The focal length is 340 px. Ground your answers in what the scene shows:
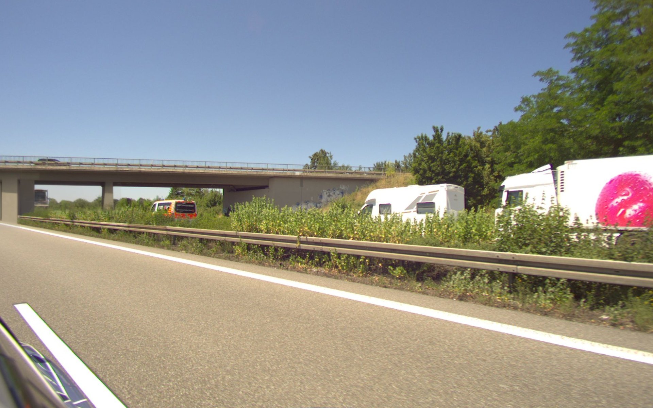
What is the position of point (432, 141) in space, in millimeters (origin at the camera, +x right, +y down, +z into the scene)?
(11882, -6392, 36265)

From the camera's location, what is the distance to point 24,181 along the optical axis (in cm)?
4021

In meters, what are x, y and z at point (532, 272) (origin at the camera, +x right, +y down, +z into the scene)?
(3.16, 1.01, 5.09)

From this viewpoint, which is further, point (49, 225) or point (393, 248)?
point (49, 225)

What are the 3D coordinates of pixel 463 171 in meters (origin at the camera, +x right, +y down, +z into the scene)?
(14.57, -3.12, 34.85)

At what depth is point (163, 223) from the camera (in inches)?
622

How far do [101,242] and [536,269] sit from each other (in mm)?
16598

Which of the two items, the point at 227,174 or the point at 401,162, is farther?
the point at 401,162

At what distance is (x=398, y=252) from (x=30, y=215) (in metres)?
42.8

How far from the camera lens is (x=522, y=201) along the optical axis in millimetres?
6608

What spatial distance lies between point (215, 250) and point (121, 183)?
3699 centimetres

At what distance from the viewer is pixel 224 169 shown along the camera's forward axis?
42.6 meters

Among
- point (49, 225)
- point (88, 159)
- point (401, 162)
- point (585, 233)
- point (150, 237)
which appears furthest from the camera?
point (401, 162)

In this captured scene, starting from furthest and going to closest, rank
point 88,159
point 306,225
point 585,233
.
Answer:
point 88,159 > point 306,225 > point 585,233

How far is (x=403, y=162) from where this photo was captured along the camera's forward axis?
6165 cm

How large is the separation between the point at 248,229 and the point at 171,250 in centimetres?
370

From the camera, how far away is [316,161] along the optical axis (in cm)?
6230

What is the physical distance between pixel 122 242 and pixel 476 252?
14.5 metres

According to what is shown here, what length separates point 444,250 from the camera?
5.90 meters

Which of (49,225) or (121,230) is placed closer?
(121,230)

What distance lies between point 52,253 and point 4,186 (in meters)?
48.4

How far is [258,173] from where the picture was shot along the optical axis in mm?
41769

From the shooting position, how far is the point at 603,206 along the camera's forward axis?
14057mm
